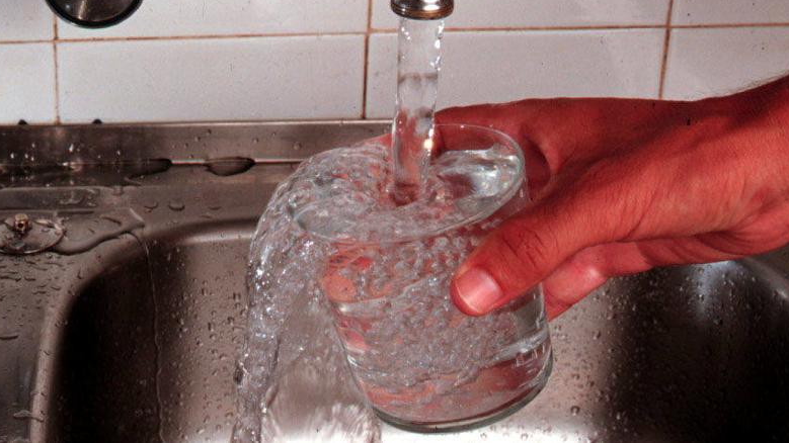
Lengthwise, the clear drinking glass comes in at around 10.9 cm.
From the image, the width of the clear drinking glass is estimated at 7.6 cm.
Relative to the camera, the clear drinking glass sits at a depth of 68.0 cm.
